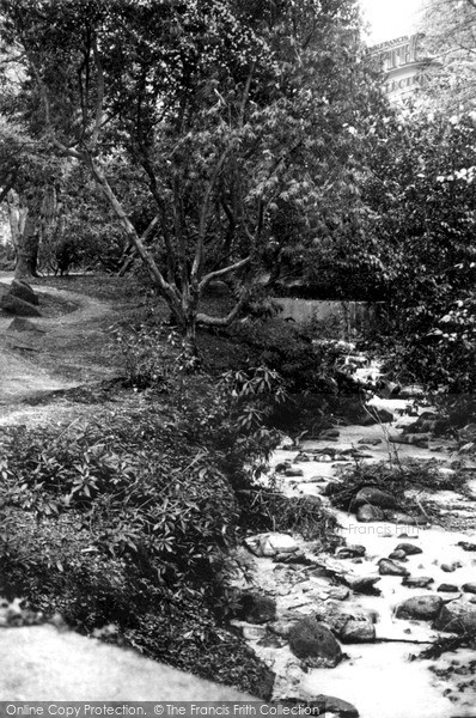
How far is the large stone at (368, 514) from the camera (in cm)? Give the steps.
Opposite edges: (356, 514), (384, 514)
Real span ≈ 22.6 cm
Apparent span = 384 − 356 = 28 px
Focal length ≈ 770 px
Distance = focal length × real span ÷ apparent span = 770 × 22.6 ÷ 28 = 621.5 cm
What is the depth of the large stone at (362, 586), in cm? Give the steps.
Opposite edges: (343, 578), (380, 579)
Real span ≈ 23.0 cm
Apparent span = √((380 − 343)² + (579 − 578)²) = 37 px
Distance = focal length × real span ÷ apparent span = 770 × 23.0 ÷ 37 = 478.6 cm
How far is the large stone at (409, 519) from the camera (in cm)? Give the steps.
Opposite edges: (386, 517), (428, 521)
Real span ≈ 34.5 cm
Apparent span = √((428 − 386)² + (521 − 517)²) = 42 px
Distance = focal length × real span ÷ apparent span = 770 × 34.5 ÷ 42 = 632.5 cm
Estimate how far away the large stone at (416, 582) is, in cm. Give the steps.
Opposite edges: (402, 581), (433, 583)
Real span ≈ 20.2 cm
Apparent span = √((433 − 402)² + (583 − 581)²) = 31 px
Distance = focal length × real span ÷ apparent span = 770 × 20.2 ÷ 31 = 501.7 cm
